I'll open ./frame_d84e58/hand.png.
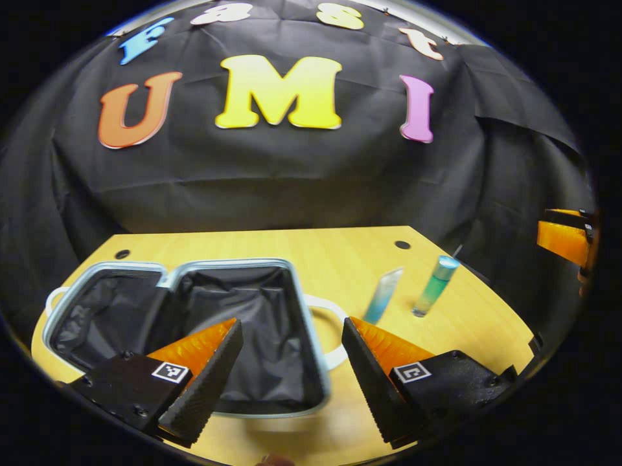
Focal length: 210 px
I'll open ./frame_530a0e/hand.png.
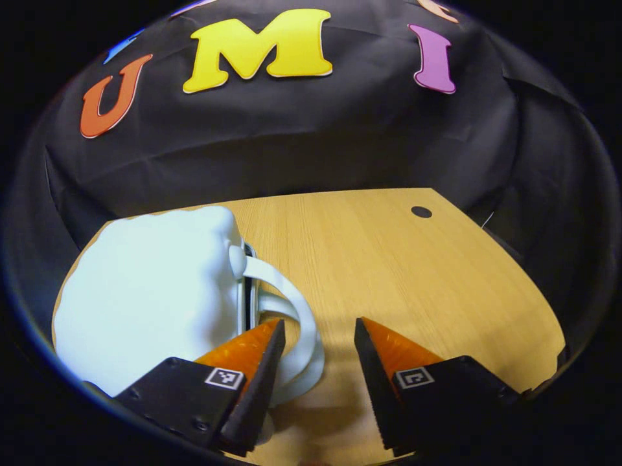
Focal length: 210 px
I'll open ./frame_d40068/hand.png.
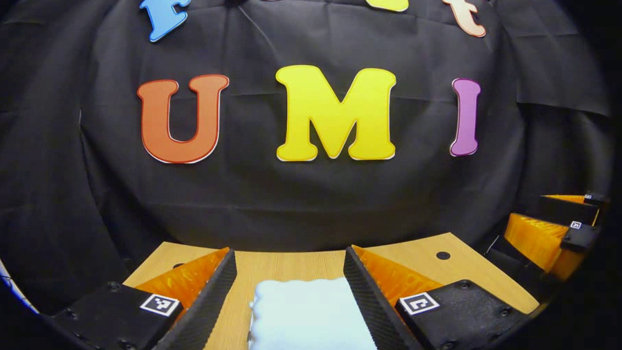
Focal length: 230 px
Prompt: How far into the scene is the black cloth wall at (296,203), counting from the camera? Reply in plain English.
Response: The depth is 60.2cm.

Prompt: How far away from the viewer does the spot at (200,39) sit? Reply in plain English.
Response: 48.1cm, roughly.

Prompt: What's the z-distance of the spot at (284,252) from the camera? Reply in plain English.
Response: It's roughly 65.1cm from the lens.

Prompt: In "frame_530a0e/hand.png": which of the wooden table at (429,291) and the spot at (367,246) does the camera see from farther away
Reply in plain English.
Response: The spot at (367,246), by depth.

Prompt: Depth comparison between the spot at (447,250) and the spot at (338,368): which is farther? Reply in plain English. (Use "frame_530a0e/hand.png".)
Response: It would be the spot at (447,250).

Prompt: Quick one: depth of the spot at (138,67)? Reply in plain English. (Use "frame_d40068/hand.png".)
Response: It's roughly 48.0cm from the lens.

